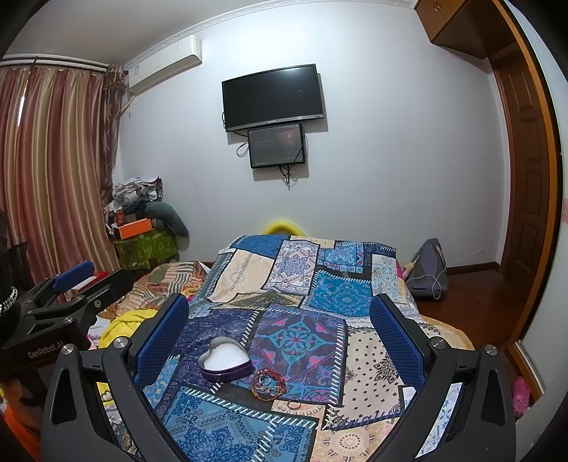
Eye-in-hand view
For this image, is the point at [261, 410] less than 200 mm away from the camera?
Answer: no
How far from the camera would you say the point at [280, 310] is? (Unit: millimeters) No need to be exact.
Answer: 523 mm
Is the point at [327, 338] set back farther from the camera than the point at [254, 215]?
Answer: no
Calculate the distance from the point at [378, 84] to the point at [327, 338]. (Unit: millimeters) No need to be exact.
Answer: 1674 mm
Give the 3D distance separating the point at [280, 310] and the point at [254, 215]. (Unit: millimeters) No need to be exact.
Answer: 1263 mm
Which of the two, the point at [413, 139] or the point at [314, 314], is further from the camera?
Answer: the point at [413, 139]
camera to the point at [378, 84] distance pls
(Unit: millimeters) No need to be exact.
Answer: 1206 mm
